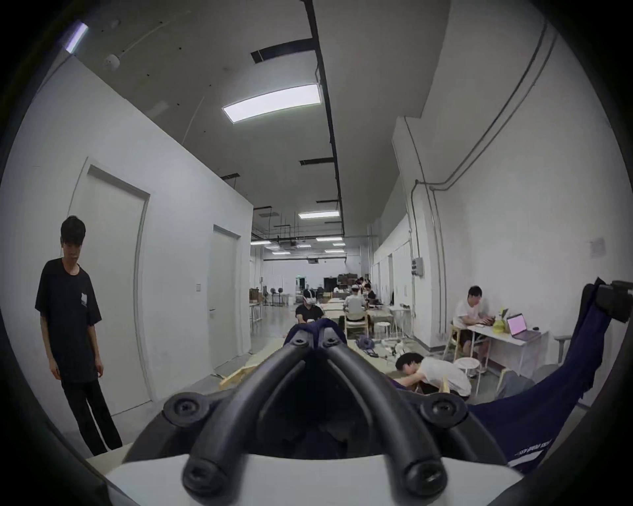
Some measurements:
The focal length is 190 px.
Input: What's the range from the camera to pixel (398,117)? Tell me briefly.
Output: Depth: 3.67 meters.
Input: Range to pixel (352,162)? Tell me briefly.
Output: 5.71 meters or so.
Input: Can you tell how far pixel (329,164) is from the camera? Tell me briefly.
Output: I'd say 5.86 meters.
